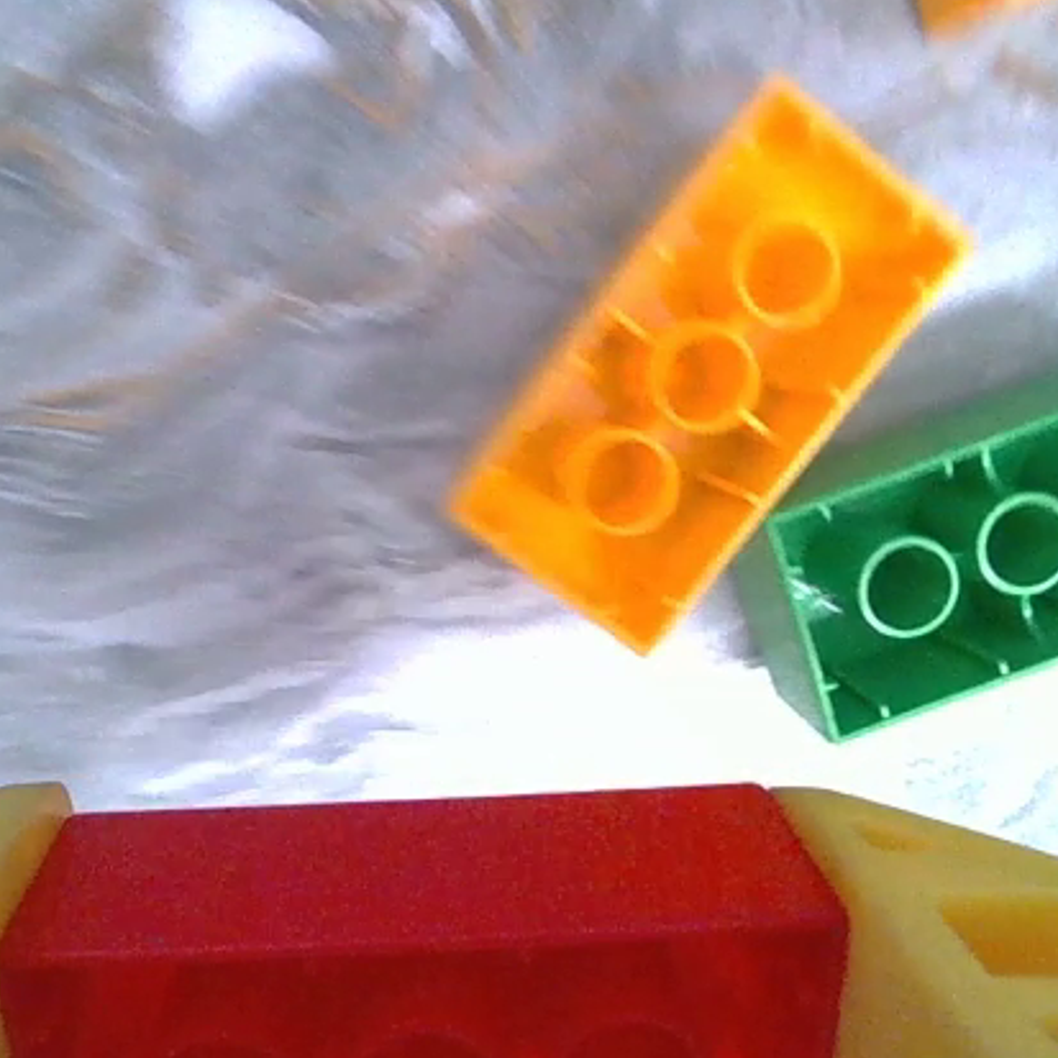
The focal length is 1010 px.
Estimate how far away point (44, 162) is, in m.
0.135
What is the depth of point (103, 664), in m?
0.145
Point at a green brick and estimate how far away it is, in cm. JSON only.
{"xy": [949, 554], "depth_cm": 13.0}
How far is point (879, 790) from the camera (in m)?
0.152
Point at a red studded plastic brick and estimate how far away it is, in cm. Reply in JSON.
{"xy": [608, 938], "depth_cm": 6.8}
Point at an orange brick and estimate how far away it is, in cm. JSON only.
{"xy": [795, 260], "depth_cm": 12.1}
